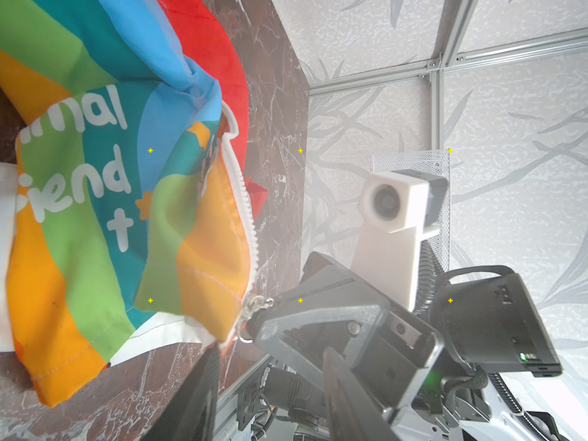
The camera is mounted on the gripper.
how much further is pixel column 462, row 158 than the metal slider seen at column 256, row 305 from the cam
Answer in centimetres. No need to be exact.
Around 61 centimeters
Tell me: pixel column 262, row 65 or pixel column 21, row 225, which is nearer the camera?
Pixel column 21, row 225
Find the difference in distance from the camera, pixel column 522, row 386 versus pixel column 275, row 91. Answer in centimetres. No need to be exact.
Around 10 centimeters
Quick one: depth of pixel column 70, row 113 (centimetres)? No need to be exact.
Around 15 centimeters
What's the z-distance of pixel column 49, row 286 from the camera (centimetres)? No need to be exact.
Around 15 centimeters
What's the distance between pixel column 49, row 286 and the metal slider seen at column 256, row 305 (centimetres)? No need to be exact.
Around 14 centimeters
